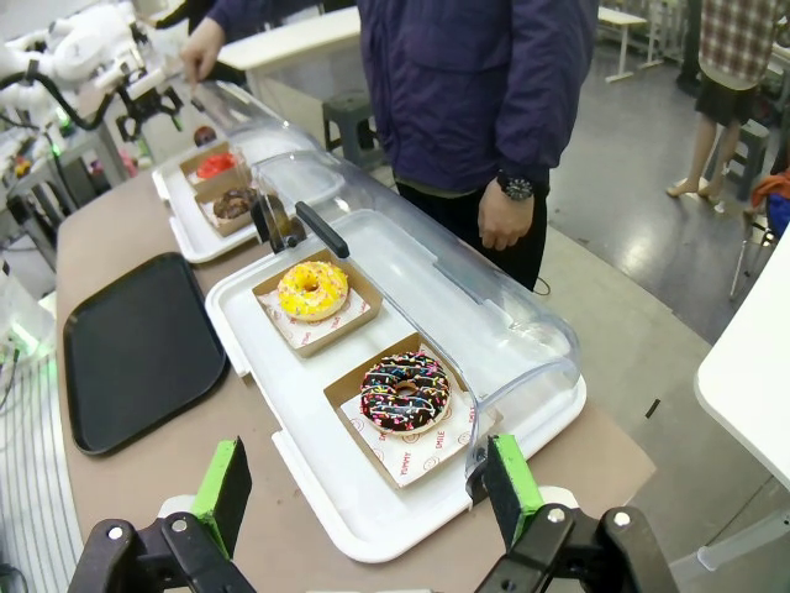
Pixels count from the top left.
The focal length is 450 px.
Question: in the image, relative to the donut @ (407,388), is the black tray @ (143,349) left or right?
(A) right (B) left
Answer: B

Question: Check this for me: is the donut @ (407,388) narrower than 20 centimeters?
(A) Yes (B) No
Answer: A

